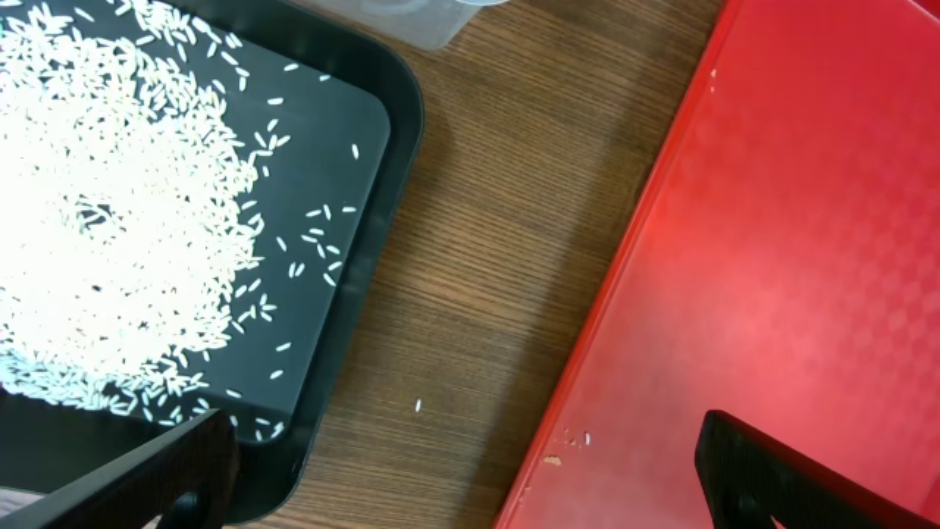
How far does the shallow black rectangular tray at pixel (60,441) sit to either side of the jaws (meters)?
0.161 meters to the left
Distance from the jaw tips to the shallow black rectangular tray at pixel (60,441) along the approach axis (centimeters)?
6.6 centimeters
